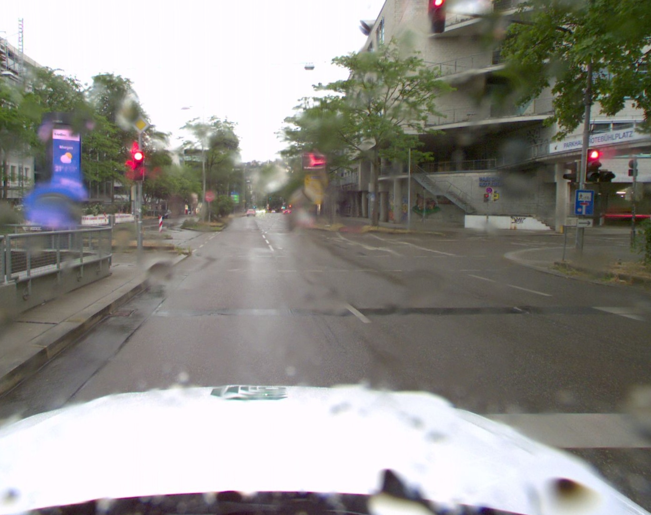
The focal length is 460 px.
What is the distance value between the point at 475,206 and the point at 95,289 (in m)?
38.4

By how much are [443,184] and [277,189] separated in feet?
49.4

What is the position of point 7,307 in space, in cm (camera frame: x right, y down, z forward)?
(-416, 67, 545)

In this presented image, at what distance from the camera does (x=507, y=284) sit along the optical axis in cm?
1078

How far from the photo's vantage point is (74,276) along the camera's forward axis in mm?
7743

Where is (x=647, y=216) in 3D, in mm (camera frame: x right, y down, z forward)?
(7460, -1037, 12492)

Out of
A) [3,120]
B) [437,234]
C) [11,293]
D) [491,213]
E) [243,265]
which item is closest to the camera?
[11,293]

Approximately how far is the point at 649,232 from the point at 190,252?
43.1 feet

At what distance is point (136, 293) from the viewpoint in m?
8.53

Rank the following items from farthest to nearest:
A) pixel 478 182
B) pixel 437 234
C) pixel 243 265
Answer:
pixel 478 182 → pixel 437 234 → pixel 243 265

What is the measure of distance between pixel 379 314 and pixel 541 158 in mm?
31433

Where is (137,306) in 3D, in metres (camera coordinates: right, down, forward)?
(-3.19, 0.83, 7.43)

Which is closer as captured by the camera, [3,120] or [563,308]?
[563,308]

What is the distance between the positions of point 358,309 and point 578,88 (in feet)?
34.5

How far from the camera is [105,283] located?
858cm

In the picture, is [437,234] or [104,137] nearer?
[437,234]

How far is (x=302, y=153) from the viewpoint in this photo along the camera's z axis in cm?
4084

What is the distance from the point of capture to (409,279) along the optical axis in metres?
11.2

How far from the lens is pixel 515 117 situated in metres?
38.7

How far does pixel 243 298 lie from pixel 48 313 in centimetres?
331

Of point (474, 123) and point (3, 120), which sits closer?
point (3, 120)

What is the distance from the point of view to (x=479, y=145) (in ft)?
181

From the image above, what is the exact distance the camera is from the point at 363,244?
23.6 meters
